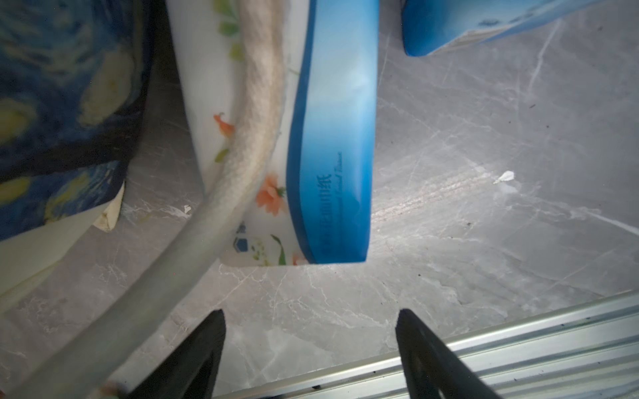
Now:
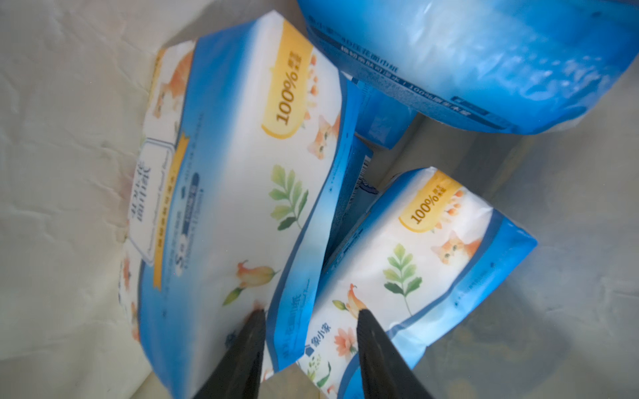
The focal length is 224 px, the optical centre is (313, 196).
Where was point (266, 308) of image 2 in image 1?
moved
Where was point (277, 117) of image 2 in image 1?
out of view
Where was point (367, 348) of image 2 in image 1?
on the gripper
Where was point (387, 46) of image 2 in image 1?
out of view
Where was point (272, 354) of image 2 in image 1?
moved
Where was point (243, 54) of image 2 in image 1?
out of view
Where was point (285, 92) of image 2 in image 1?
out of view
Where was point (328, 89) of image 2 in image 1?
out of view
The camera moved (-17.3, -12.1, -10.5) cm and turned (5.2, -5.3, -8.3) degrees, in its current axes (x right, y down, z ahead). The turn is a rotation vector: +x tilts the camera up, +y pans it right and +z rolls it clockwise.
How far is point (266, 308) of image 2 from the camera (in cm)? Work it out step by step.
Same point in image 1: it moved, so can't triangulate
Depth by eye ≈ 9.1 cm
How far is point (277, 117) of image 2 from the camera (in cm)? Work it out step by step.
Same point in image 1: out of view, so can't triangulate
Depth by eye ≈ 8.2 cm
